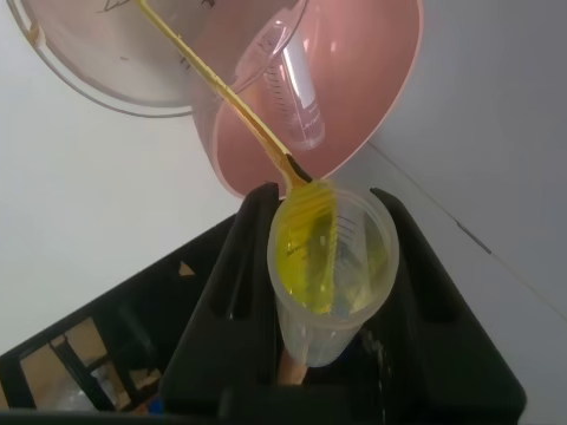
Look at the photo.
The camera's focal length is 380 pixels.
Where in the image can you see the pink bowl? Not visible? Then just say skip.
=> (369, 82)
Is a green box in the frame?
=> no
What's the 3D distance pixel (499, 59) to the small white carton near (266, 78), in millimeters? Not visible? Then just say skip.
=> skip
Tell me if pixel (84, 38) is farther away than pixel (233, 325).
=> yes
